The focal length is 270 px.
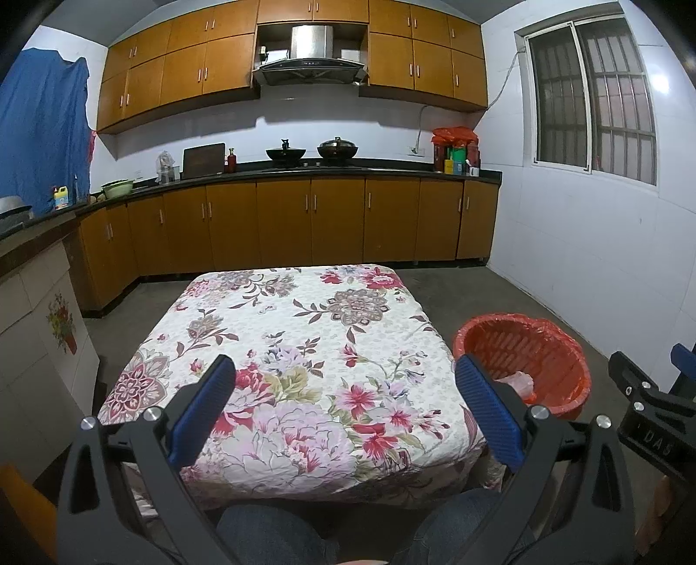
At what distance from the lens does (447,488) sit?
0.265 metres

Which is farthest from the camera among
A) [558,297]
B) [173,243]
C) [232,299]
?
[173,243]

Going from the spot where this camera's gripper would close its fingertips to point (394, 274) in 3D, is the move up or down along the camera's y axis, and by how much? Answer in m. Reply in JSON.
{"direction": "up", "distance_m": 0.058}

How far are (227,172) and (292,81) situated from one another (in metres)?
0.980

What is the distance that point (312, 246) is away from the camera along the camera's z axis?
1.894 m

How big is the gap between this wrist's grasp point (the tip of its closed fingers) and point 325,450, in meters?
0.189

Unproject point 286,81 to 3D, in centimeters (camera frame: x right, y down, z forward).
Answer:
(-49.8, -169.8, 172.4)

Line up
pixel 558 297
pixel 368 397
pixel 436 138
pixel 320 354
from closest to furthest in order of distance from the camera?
pixel 368 397
pixel 320 354
pixel 558 297
pixel 436 138

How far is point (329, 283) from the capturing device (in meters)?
0.645

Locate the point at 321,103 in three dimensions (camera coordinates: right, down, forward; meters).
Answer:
(-0.216, -1.576, 1.944)

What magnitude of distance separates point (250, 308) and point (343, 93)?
2.235 m

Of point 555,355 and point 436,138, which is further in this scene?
point 436,138

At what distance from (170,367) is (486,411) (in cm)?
43.3

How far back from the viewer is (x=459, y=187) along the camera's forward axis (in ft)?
6.082

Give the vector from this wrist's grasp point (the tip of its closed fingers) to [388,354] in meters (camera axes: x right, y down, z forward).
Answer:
(0.065, 0.076, 0.273)

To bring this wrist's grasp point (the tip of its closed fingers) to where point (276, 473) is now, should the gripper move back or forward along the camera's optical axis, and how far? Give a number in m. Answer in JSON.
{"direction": "forward", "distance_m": 0.091}

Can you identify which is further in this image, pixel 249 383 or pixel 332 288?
pixel 332 288

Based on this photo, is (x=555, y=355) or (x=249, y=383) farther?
(x=555, y=355)

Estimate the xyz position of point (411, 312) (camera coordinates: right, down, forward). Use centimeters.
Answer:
(12.9, 5.7, 51.7)

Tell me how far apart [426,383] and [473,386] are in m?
0.266

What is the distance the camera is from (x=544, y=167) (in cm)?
134.4

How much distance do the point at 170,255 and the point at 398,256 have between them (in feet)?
5.852

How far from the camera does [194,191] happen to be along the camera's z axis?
62.73 inches

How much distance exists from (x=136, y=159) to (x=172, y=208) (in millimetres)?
1080

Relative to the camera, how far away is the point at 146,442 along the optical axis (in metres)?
0.050

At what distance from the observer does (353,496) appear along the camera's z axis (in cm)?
23.3

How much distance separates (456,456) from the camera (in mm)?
246
